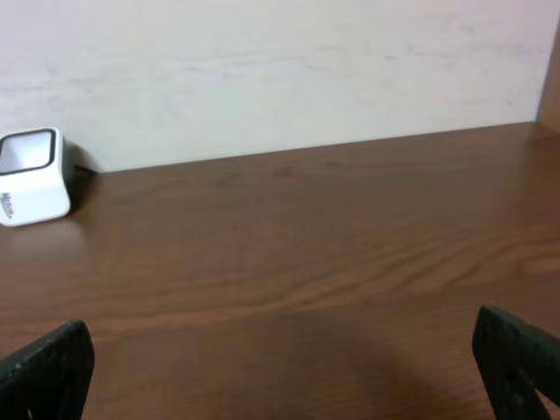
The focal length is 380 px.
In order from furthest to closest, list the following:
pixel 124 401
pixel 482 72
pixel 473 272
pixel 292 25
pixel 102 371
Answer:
pixel 482 72
pixel 292 25
pixel 473 272
pixel 102 371
pixel 124 401

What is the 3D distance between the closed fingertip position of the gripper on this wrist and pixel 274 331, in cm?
21.1

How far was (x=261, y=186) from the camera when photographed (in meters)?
0.504

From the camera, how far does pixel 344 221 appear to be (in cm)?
42.0

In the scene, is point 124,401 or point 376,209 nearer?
point 124,401

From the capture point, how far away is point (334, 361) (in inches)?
10.66

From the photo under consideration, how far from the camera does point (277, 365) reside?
271 millimetres

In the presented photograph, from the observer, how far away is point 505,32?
1.805 feet

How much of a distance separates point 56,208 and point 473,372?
0.471 m

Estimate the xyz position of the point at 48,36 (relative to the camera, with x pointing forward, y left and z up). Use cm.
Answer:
(48.5, 30.3, 22.7)

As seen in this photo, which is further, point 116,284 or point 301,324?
point 116,284

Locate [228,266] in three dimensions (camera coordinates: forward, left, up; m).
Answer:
(0.369, 0.051, -0.055)

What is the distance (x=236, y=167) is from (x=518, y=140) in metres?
0.425

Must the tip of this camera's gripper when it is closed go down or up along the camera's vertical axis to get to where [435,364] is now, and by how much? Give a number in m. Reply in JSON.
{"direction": "down", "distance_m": 0.073}

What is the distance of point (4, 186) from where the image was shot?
0.433m

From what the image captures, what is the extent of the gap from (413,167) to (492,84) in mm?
214

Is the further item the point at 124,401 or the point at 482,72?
the point at 482,72

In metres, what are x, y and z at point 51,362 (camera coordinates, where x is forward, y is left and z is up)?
(0.079, 0.048, -0.032)

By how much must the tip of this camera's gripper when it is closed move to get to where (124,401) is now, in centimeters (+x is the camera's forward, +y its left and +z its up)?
(16.1, 10.5, -9.7)

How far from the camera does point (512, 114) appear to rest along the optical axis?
618 mm

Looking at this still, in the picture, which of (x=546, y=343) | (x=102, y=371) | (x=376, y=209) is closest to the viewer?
(x=546, y=343)

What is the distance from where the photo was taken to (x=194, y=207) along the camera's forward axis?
0.472 metres

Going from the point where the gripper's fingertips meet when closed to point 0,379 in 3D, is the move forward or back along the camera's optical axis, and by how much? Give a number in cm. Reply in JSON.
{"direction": "back", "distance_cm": 2.9}

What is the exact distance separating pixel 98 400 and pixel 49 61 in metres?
0.451

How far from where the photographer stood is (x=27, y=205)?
45.1cm

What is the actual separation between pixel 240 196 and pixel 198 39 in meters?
0.224

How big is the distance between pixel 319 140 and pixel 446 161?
190 mm
